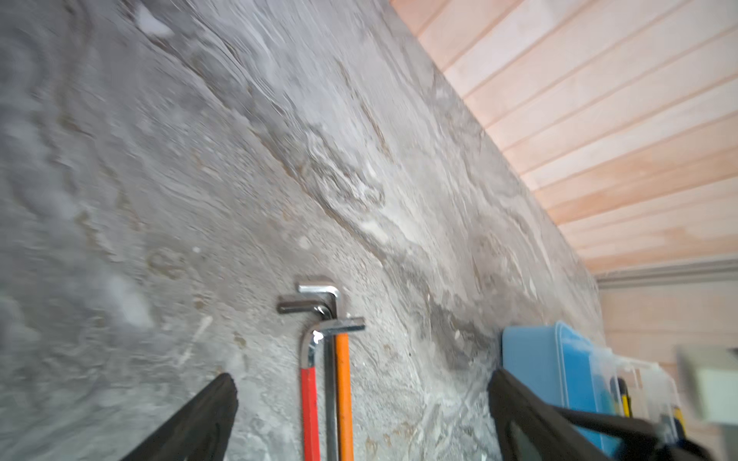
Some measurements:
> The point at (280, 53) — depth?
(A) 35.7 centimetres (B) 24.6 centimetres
B
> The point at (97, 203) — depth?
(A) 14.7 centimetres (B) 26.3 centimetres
A
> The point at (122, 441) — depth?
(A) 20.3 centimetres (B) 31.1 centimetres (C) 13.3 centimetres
C
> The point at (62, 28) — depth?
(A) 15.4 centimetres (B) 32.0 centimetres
A
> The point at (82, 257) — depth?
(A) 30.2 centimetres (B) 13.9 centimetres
B
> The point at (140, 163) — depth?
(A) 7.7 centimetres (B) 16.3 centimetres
B
